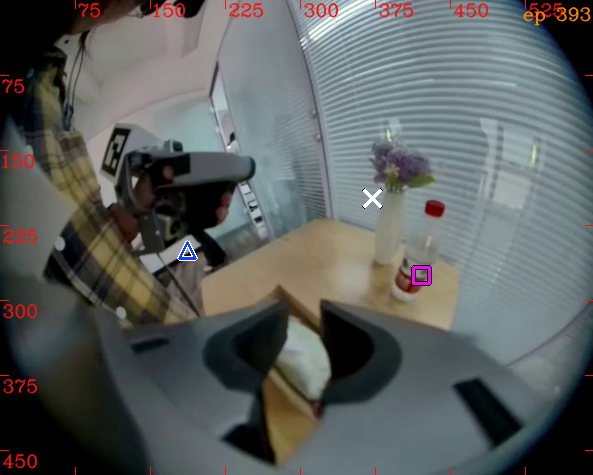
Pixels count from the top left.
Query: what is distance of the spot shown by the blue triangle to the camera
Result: 2151mm
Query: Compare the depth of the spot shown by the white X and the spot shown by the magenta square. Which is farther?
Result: the spot shown by the white X
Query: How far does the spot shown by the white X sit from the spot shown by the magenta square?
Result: 322mm
